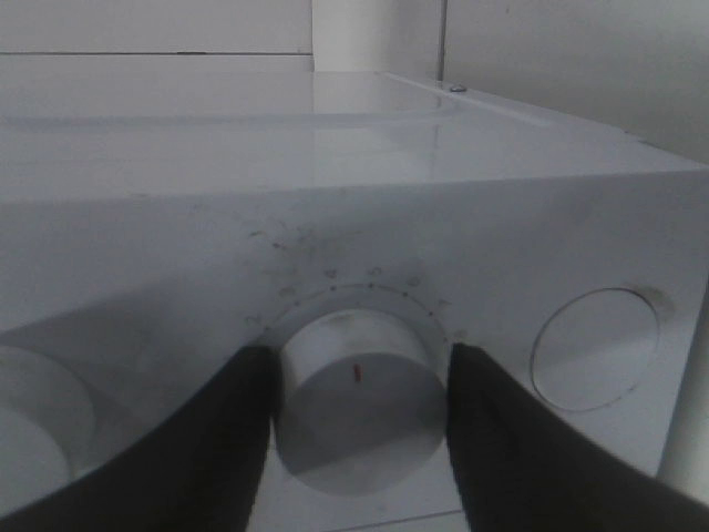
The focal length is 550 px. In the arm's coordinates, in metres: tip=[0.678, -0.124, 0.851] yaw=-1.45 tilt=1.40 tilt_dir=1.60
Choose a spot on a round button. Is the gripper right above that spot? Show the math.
Round button: pixel (593, 349)
Going straight down, the gripper lands at: (355, 388)
Error right in the picture ~ -0.008 m, ignoring height (the point only appears right of the landing spot because of the viewpoint)
Error up in the picture ~ 0.000 m
Picture right, in the arm's axes = (cos(yaw), sin(yaw)) = (cos(-1.45), sin(-1.45)) = (0.121, -0.993)
Picture up, in the arm's axes = (-sin(yaw), cos(yaw)) = (0.993, 0.121)
Move = error right * picture right + error up * picture up = -0.008 * (0.121, -0.993) + 0.000 * (0.993, 0.121) = (-0.001, 0.008) m
Target = tip + move = (0.678, -0.124) + (-0.001, 0.008) = (0.677, -0.116) m
Length of the move = sqrt((-0.001)**2 + 0.008**2) = 0.008 m
Lined up (within 0.02 m)? 0.008 < 0.02, so yes
